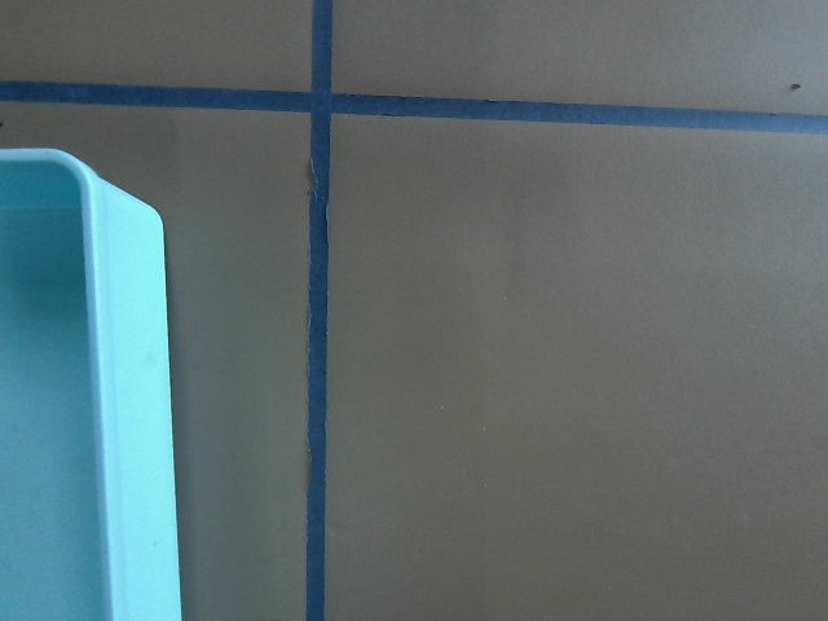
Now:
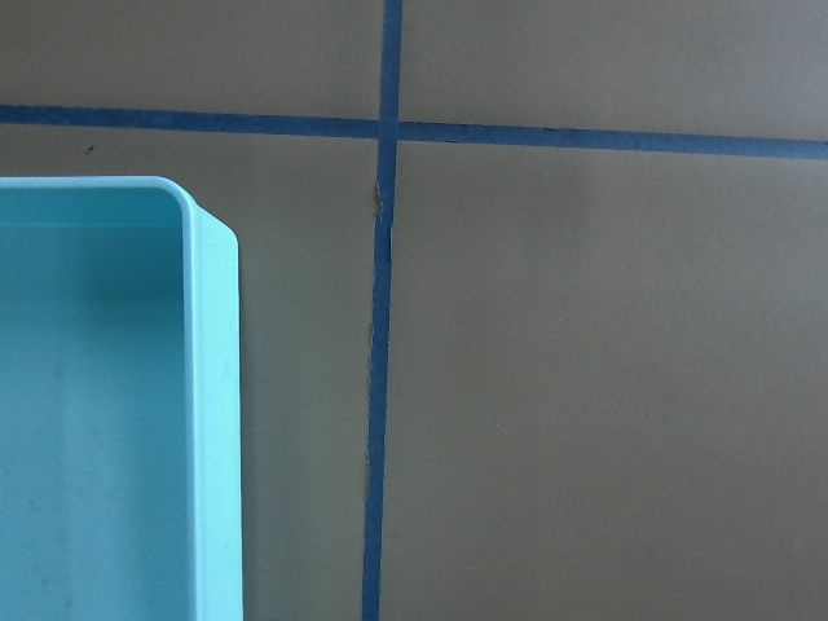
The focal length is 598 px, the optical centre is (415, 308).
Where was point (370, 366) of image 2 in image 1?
[308, 351]
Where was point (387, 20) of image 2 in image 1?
out of view
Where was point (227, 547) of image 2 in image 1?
[156, 544]
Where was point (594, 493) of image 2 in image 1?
[542, 475]
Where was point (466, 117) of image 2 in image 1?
[402, 88]
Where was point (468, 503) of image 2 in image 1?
[414, 490]
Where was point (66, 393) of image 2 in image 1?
out of view
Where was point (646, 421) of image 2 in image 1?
[593, 400]
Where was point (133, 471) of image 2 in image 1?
[59, 467]
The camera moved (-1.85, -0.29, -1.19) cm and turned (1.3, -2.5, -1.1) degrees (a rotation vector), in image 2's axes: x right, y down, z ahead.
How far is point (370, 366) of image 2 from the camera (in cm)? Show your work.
In image 1: (308, 351)
Lens distortion: small
Without the rotation = (308, 351) rotated by (-1.3, 2.5, 1.1) degrees = (334, 363)
Parallax in x = 334 − 370 = -36 px
Pixels from centre = 334 − 415 = -81 px
Depth = (focal length × move right − pixels from centre × move ahead) / parallax = (598 × (-1.85) − (-81) × (-1.19)) / (-36) = (-1106.3 − 96.39) / (-36) = -1202.69 / (-36) = 33.4 cm
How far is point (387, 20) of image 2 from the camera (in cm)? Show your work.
In image 1: out of view, so can't triangulate
Depth ≈ 32.5 cm
